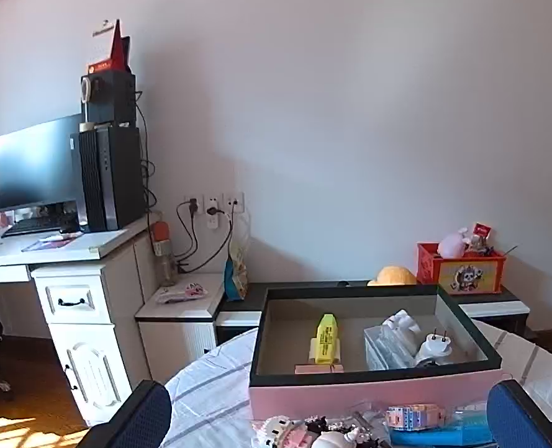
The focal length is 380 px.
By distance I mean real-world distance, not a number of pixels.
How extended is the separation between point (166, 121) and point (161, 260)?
57.5cm

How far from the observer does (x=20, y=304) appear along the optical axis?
5.896ft

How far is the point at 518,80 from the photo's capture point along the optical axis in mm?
1382

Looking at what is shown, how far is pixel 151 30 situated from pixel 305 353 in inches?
60.36

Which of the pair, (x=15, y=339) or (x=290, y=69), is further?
(x=15, y=339)

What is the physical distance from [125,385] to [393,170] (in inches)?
51.96

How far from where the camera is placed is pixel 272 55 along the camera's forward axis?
1456 mm

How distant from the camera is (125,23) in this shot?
1.46 m

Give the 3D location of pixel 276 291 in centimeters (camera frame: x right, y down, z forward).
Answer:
(0.0, 10.5, 58.9)

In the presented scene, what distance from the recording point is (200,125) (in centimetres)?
152.6

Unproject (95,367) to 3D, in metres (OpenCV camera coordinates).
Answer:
(-0.656, 0.480, 1.179)

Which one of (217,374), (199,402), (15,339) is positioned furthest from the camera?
(15,339)

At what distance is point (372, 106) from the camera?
4.812 feet

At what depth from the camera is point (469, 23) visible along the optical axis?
1.36 m

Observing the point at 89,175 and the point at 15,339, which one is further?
the point at 15,339

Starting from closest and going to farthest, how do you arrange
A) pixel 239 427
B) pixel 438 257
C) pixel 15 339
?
pixel 239 427 < pixel 438 257 < pixel 15 339

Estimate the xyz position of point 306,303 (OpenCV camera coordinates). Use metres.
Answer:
(0.047, 0.124, 0.587)

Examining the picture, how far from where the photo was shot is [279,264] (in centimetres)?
161.6

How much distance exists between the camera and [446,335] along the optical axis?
0.52 metres

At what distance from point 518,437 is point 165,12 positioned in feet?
5.84

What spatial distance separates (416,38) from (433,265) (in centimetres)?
95.3

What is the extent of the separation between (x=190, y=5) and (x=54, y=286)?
1228 millimetres
